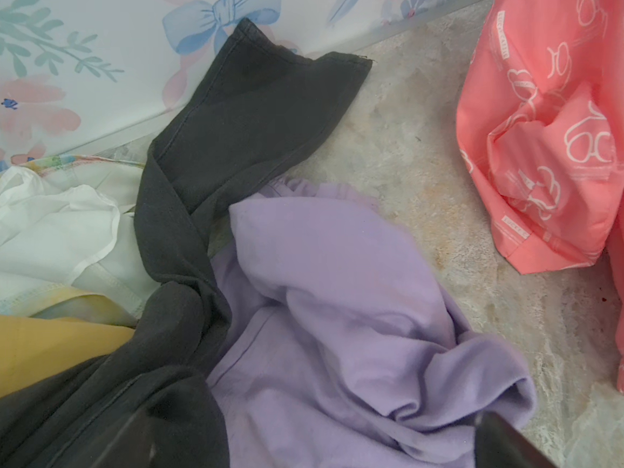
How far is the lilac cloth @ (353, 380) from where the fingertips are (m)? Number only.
0.149
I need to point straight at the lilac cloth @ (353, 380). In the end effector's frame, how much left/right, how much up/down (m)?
0.029 right and 0.102 down
